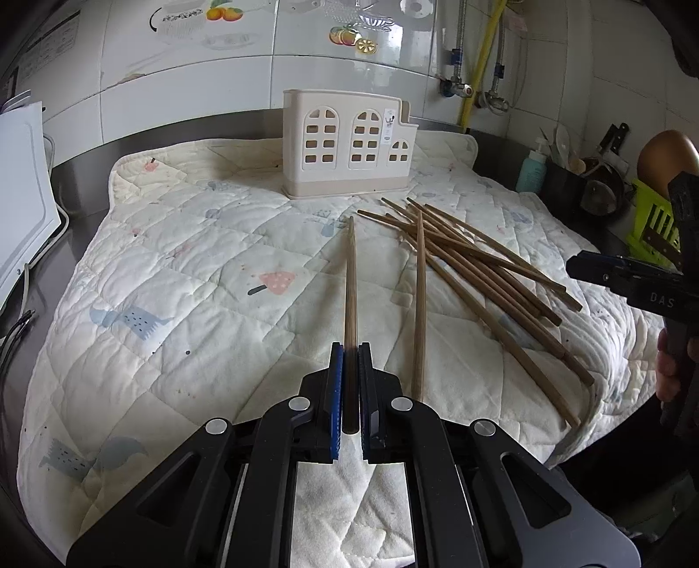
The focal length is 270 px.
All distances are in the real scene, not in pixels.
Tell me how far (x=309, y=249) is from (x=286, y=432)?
189mm

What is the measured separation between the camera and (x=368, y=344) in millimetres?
121

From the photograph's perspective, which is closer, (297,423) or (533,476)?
(533,476)

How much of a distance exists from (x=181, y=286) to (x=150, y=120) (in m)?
0.376

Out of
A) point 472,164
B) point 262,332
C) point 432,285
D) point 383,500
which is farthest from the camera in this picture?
point 472,164

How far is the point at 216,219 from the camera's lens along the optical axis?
0.884 feet

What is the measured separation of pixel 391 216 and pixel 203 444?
0.286 meters

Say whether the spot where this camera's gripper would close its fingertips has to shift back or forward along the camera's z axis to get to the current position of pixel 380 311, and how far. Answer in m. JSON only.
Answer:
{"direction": "forward", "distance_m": 0.053}

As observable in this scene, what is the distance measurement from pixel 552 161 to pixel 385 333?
0.631m

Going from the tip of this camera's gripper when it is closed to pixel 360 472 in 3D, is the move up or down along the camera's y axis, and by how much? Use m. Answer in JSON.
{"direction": "down", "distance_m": 0.050}

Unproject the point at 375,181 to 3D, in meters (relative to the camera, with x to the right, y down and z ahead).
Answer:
(0.033, -0.144, 0.363)

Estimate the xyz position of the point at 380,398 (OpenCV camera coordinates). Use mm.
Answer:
(9, 36, 78)

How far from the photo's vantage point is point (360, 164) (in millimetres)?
336

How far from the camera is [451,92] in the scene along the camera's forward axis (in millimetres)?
469

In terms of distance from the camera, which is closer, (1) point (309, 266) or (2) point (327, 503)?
(2) point (327, 503)

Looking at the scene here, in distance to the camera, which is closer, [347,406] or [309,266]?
[347,406]

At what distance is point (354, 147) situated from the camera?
0.316 m

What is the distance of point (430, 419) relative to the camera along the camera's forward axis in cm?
6.4

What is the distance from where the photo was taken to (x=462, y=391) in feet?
0.447

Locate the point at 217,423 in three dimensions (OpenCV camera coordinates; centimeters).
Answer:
(-3.7, 3.9, 6.0)

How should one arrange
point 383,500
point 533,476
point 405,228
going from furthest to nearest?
point 405,228, point 383,500, point 533,476

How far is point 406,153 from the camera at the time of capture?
14.27 inches

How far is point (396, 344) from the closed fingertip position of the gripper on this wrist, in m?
0.042

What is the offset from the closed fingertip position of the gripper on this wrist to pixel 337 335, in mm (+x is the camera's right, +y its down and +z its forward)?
(-9, -2, 33)

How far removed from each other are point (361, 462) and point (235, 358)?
89 millimetres

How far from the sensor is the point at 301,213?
29.3cm

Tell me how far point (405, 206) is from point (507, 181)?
502 mm
